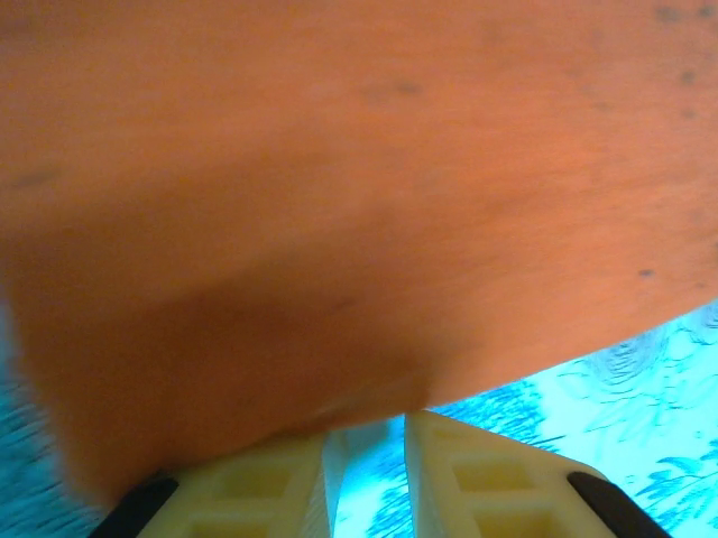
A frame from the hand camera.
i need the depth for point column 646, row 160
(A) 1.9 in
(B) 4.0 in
B
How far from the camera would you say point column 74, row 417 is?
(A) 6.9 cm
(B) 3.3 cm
A
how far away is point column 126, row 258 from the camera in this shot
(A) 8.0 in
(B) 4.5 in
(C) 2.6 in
C
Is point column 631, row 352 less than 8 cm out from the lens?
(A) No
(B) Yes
A
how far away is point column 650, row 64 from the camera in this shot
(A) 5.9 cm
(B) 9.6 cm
B
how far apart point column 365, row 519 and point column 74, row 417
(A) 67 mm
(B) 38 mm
A
